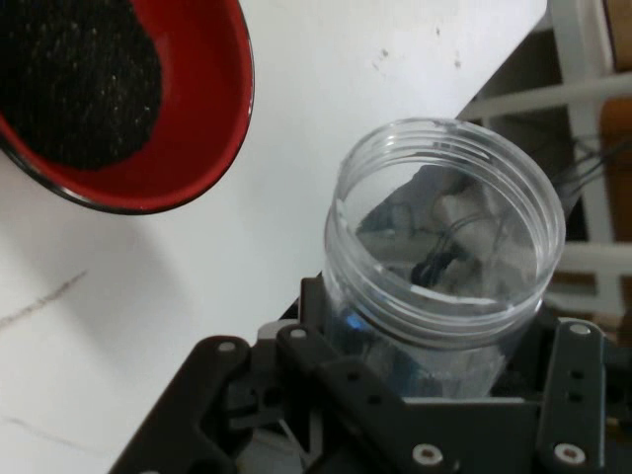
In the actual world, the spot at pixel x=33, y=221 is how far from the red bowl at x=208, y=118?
10.7 centimeters

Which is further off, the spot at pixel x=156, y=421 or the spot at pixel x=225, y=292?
the spot at pixel x=225, y=292

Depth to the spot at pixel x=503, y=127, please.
134.5 centimeters

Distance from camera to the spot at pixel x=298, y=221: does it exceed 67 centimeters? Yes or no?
no

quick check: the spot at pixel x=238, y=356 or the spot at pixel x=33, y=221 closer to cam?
the spot at pixel x=238, y=356

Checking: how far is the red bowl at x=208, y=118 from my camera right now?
34.0 centimeters

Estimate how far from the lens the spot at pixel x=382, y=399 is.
11.1 centimeters

